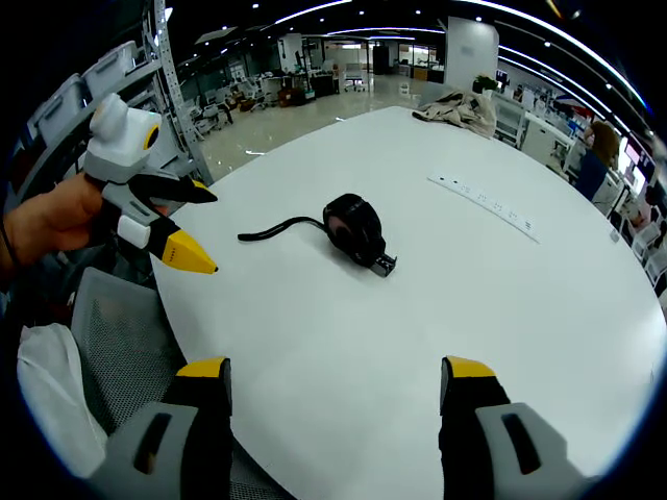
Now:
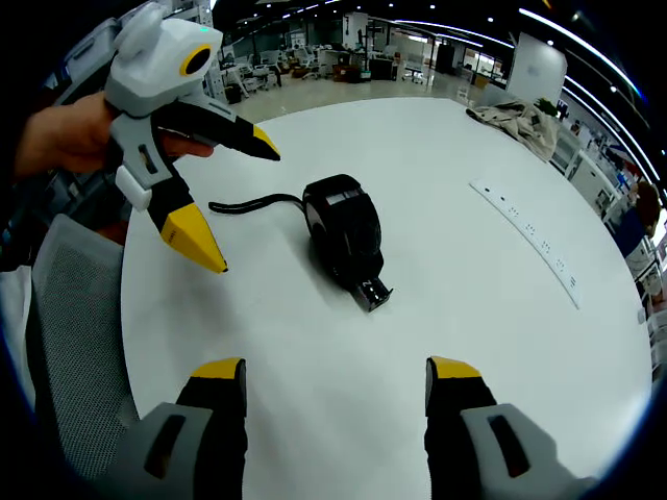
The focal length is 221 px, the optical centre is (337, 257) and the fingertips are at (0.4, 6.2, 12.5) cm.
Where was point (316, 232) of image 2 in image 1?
[339, 234]
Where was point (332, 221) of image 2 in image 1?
[352, 223]
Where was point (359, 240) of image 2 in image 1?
[370, 230]
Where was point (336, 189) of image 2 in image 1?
[349, 203]
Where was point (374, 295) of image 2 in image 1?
[386, 264]
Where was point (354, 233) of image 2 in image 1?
[368, 226]
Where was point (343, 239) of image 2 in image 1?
[361, 232]
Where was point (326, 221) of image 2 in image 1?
[349, 223]
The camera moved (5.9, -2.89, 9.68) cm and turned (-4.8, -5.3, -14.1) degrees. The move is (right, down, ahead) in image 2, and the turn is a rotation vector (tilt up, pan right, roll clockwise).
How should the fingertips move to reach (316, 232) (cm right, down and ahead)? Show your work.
Match in image 1: (339, 234)
Lens distortion: small
Corrected for the turn = (339, 234) rotated by (4.8, 5.3, 14.1) degrees = (367, 219)
Parallax in x = 367 - 316 = 51 px
Pixels from centre = 367 - 337 = 30 px
Depth = (focal length * move right - pixels from centre * move ahead) / parallax = (221 * 5.9 - 30 * 9.68) / 51 = (1303.9 - 290.4) / 51 = 1013.5 / 51 = 19.9 cm
Right of the camera = (x - centre x) * depth / focal length = (316 - 337) * 19.9 / 221 = -1.9 cm
Down from the camera = (y - centre y) * depth / focal length = (232 - 257) * 19.9 / 221 = -2.3 cm
From the fingertips = (right, down, depth) - fingertips = (-1.9, -2.3, 19.9) - (0.4, 6.2, 12.5) = (-2.3, -8.5, 7.4) cm
Is that point where the fingertips would close? no
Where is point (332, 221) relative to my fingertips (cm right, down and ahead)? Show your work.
Match in image 1: (352, 223)
Lens distortion: small
Corrected for the turn = (352, 223) rotated by (4.8, 5.3, 14.1) degrees = (383, 211)
Parallax in x = 383 - 332 = 51 px
Pixels from centre = 383 - 337 = 46 px
Depth = (focal length * move right - pixels from centre * move ahead) / parallax = (221 * 5.9 - 46 * 9.68) / 51 = (1303.9 - 445.28) / 51 = 858.62 / 51 = 16.8 cm
Right of the camera = (x - centre x) * depth / focal length = (332 - 337) * 16.8 / 221 = -0.4 cm
Down from the camera = (y - centre y) * depth / focal length = (221 - 257) * 16.8 / 221 = -2.7 cm
From the fingertips = (right, down, depth) - fingertips = (-0.4, -2.7, 16.8) - (0.4, 6.2, 12.5) = (-0.8, -8.9, 4.3) cm
Is that point where the fingertips would close? no
